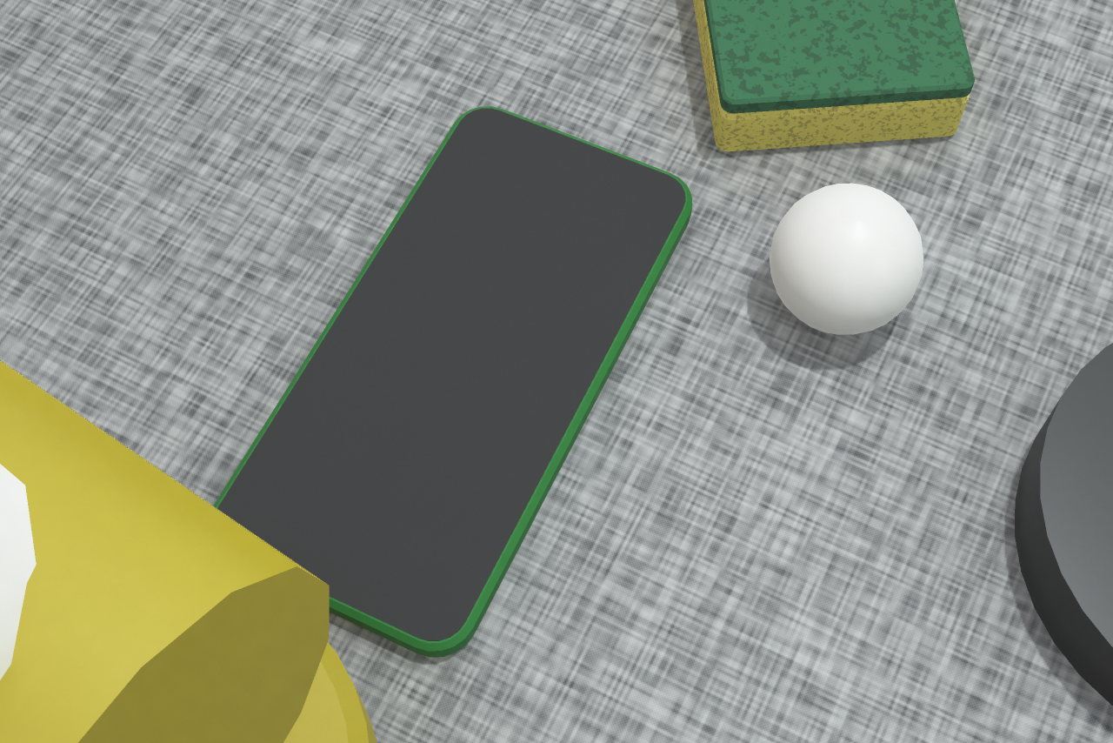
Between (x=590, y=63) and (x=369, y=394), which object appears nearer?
(x=369, y=394)

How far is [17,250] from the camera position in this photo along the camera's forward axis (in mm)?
425

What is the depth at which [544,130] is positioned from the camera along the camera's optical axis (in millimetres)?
432

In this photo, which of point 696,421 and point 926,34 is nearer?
point 696,421

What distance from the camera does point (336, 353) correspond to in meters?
0.399

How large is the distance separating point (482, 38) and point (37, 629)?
0.985 ft

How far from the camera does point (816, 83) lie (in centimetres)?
41.8

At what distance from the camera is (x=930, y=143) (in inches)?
17.24

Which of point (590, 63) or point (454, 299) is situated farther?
point (590, 63)

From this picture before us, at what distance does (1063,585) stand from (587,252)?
0.493 ft

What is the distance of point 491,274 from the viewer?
0.410 m

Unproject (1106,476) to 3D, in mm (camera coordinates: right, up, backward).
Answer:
(133, -25, -362)

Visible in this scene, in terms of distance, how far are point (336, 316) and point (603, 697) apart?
0.408 feet

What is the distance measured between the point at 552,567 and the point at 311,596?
15.3 cm

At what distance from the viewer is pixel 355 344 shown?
40.0 cm

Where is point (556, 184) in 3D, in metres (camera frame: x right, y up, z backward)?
(0.000, 0.053, -0.423)

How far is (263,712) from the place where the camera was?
240 mm
